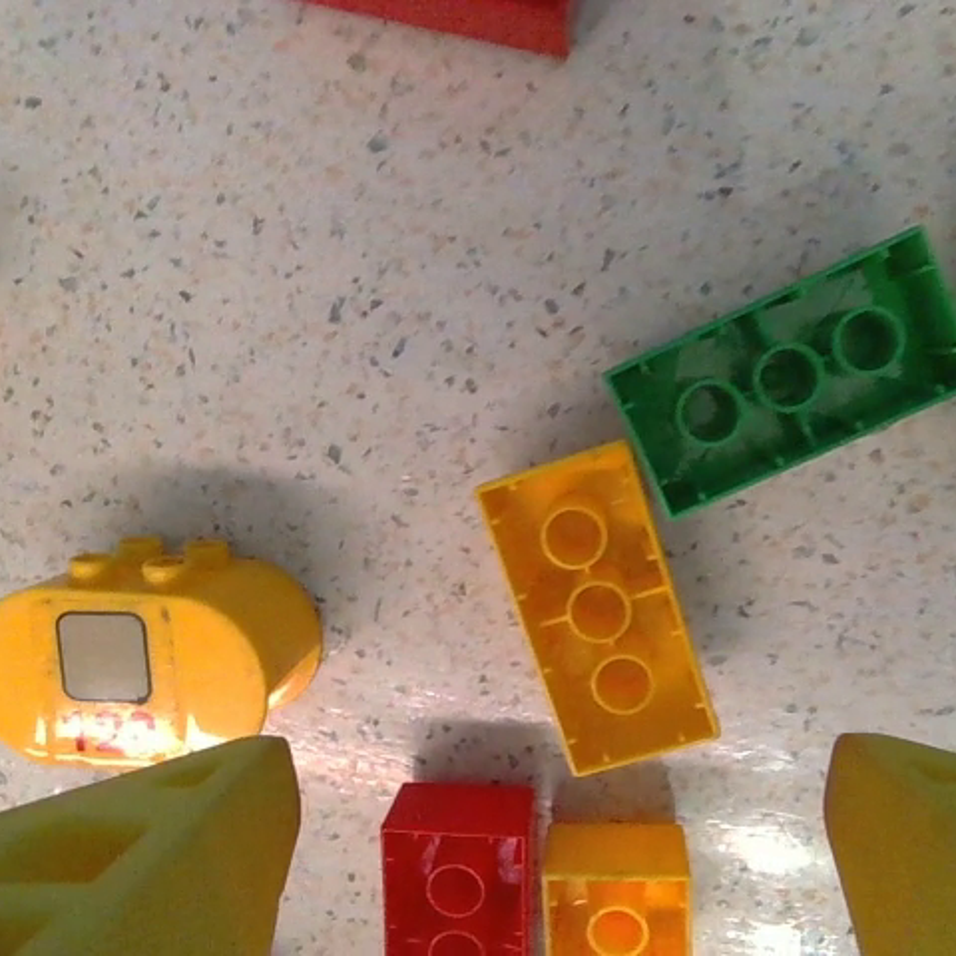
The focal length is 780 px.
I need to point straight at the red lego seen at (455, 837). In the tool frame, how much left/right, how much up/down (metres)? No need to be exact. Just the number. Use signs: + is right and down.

[-0.02, 0.07]

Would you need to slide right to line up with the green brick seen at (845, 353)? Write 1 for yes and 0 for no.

1

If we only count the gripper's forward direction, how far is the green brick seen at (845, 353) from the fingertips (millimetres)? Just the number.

82

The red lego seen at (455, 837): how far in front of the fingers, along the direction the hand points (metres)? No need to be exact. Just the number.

0.05

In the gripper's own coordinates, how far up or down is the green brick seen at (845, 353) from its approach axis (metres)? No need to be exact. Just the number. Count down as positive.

-0.03

